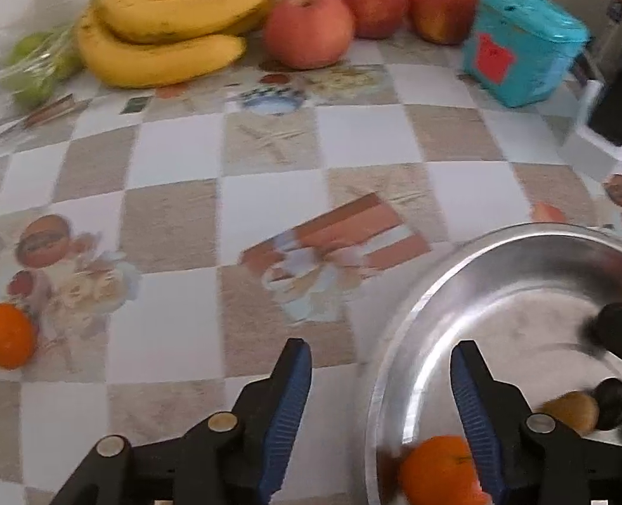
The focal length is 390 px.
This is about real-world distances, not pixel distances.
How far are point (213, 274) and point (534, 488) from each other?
0.603 feet

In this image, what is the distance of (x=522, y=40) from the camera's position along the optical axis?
0.232m

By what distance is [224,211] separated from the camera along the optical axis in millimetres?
230

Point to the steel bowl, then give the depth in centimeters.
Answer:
(498, 244), 17.9 centimeters

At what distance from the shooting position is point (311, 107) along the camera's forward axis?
275 millimetres

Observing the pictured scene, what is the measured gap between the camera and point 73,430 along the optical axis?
0.543ft

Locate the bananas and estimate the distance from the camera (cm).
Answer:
(168, 28), 26.1 cm

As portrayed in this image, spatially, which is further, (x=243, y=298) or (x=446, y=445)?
(x=243, y=298)

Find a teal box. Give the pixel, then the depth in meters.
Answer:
[523,54], 0.241 meters

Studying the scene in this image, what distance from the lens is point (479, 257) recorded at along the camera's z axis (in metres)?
0.177

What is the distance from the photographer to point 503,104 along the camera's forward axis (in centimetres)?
28.8

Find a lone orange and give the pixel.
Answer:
(6, 339)

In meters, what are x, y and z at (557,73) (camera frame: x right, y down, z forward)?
(0.205, -0.156, 0.258)

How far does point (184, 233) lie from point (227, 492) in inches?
6.98

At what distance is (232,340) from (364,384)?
75 millimetres

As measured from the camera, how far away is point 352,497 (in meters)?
0.153

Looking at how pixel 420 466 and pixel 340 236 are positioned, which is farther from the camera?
pixel 340 236

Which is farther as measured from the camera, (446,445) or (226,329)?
(226,329)

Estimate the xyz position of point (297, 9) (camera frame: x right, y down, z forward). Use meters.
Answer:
(-0.018, -0.188, 0.263)

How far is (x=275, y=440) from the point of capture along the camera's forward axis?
3.26 inches

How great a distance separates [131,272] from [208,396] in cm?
8.6
